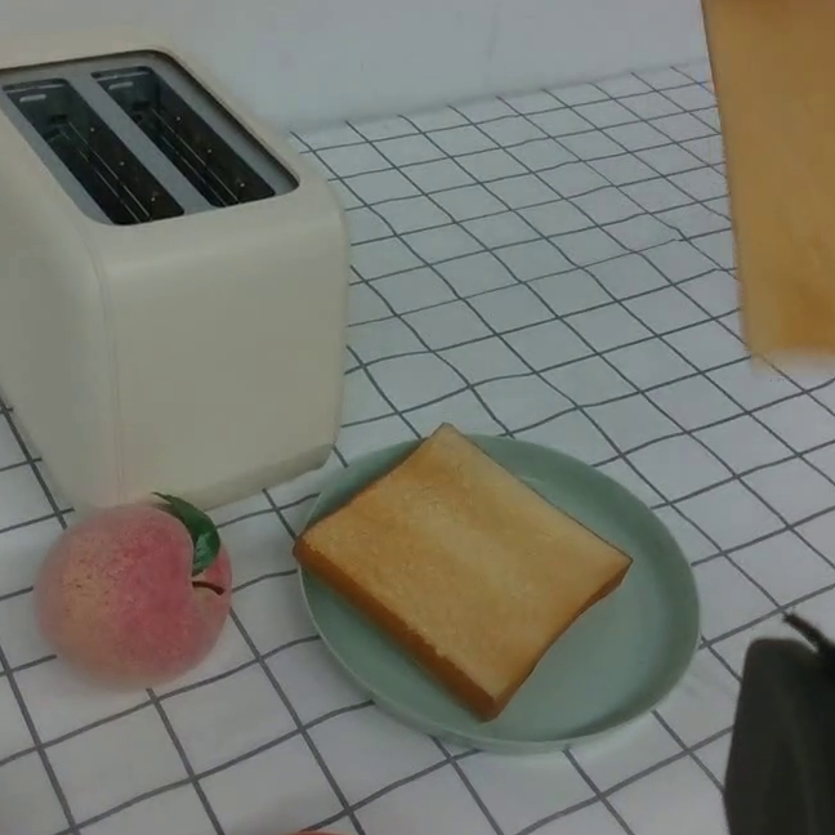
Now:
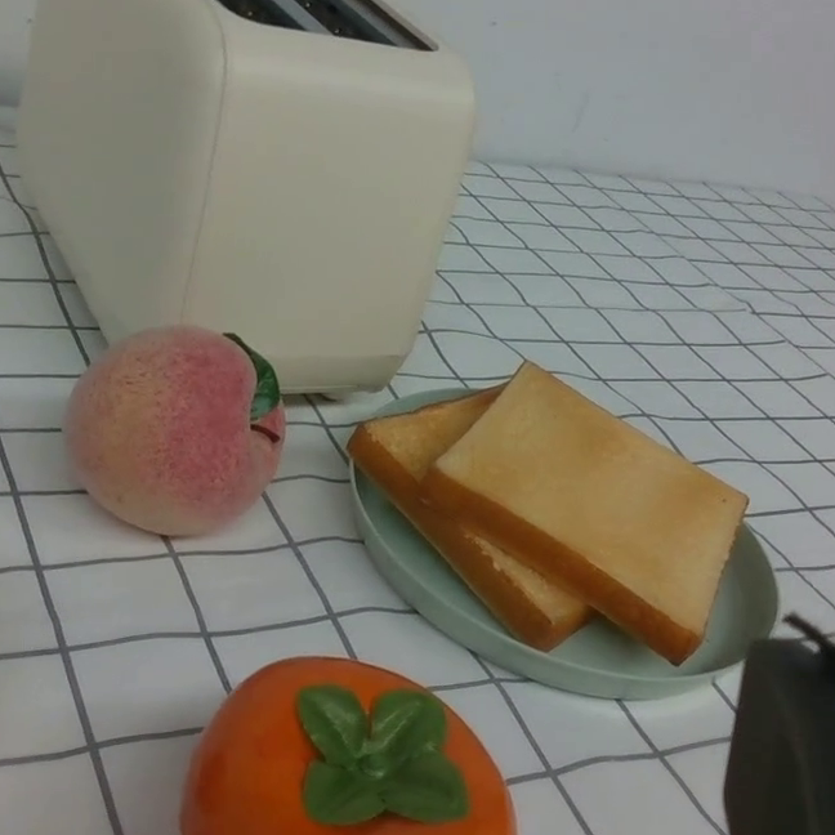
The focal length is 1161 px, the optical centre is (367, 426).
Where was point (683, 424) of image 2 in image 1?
[616, 406]
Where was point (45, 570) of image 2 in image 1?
[46, 747]
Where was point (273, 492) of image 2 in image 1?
[237, 604]
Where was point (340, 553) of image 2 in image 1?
[303, 655]
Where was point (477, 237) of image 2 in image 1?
[405, 222]
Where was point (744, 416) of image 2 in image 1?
[676, 378]
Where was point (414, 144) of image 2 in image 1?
[297, 289]
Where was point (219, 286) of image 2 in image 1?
[147, 451]
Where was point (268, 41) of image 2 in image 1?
[136, 240]
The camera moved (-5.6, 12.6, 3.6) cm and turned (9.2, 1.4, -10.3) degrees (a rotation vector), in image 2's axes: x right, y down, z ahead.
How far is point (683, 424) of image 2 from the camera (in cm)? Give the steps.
Match in image 1: (616, 406)
Lens distortion: small
Without the rotation = (616, 406) rotated by (-9.2, -1.4, 10.3) degrees = (572, 635)
Shift in y = 635 − 424 = 211 px
Pixels from centre = 635 − 426 = 209 px
Depth = (focal length × move down − pixels from centre × move ahead) ÷ shift = (1161 × 12.6 − 209 × 3.6) ÷ 211 = (14628.6 − 752.4) ÷ 211 = 13876.2 ÷ 211 = 65.8 cm
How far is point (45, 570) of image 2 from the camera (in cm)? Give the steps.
Match in image 1: (46, 747)
Lens distortion: small
Without the rotation = (46, 747) rotated by (-9.2, -1.4, 10.3) degrees = (-77, 890)
Shift in y = 890 − 570 = 320 px
Pixels from centre = 890 − 426 = 464 px
Depth = (focal length × move down − pixels from centre × move ahead) ÷ shift = (1161 × 12.6 − 464 × 3.6) ÷ 320 = (14628.6 − 1670.4) ÷ 320 = 12958.2 ÷ 320 = 40.5 cm
